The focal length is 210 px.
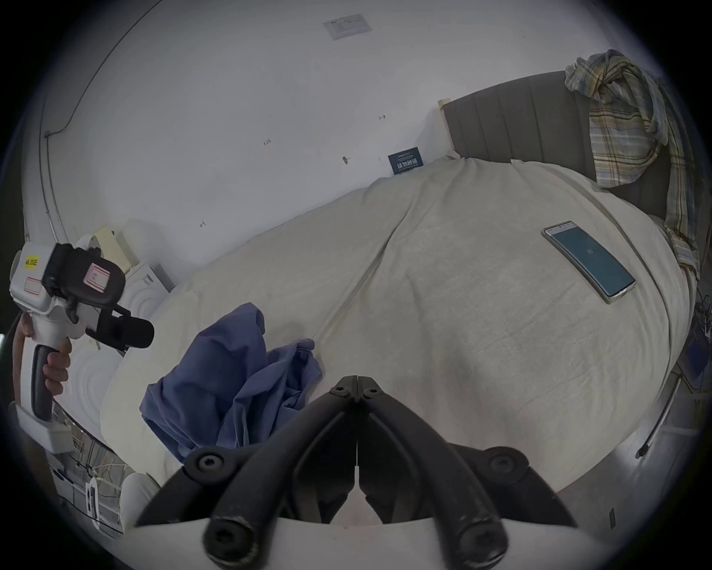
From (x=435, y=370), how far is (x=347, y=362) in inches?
3.87

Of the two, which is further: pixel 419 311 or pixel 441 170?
pixel 441 170

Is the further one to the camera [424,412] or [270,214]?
[270,214]

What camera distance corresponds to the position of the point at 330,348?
25.5 centimetres

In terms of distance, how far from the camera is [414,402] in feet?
0.538

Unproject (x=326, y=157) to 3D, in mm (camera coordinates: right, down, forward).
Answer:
(-157, -678, 985)

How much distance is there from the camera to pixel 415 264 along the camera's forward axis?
12.35 inches

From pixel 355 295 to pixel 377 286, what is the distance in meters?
0.036

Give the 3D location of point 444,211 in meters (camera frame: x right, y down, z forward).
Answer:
(0.186, -0.155, 0.400)

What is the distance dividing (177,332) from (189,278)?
0.812m

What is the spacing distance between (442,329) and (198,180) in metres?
1.463

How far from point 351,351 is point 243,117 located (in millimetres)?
1290

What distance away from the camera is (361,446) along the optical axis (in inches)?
3.08

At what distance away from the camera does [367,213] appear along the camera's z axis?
592 millimetres

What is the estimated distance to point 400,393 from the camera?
17.6 cm

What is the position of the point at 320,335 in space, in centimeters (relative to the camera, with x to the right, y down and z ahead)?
(-4.9, 6.9, 27.9)

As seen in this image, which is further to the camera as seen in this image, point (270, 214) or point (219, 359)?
point (270, 214)

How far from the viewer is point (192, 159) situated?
0.872 meters

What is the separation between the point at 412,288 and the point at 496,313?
4.56 inches

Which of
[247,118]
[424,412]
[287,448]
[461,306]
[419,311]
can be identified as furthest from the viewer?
[247,118]

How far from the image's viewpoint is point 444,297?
0.243 meters

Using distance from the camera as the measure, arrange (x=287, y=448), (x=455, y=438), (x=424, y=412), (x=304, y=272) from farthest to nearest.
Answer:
(x=304, y=272)
(x=424, y=412)
(x=455, y=438)
(x=287, y=448)

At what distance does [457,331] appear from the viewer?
0.660 ft
